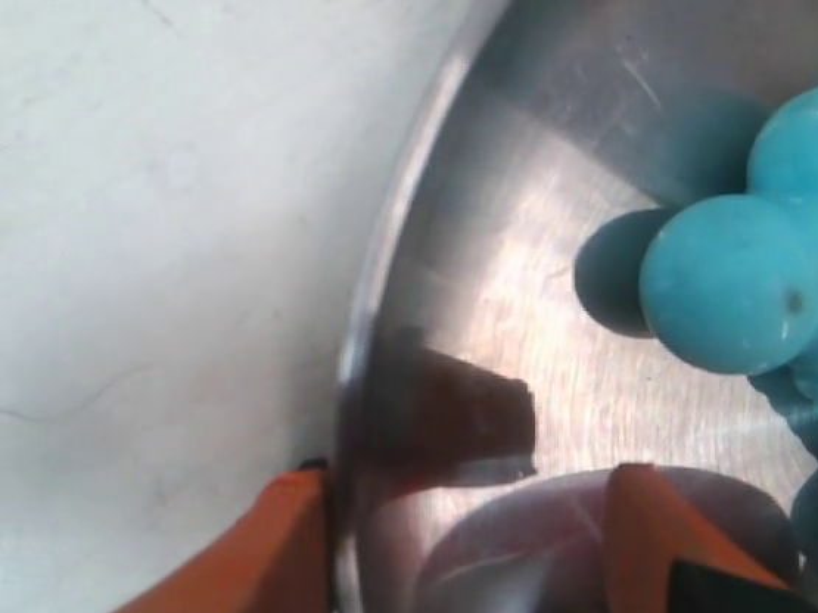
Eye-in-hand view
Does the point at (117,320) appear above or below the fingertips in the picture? above
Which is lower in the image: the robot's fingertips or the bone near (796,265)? the robot's fingertips
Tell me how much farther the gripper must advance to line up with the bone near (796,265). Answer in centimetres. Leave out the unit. 1.0
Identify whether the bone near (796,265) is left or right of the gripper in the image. right
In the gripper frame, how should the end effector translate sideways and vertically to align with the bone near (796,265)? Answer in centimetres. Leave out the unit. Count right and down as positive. [5.0, -4.0]
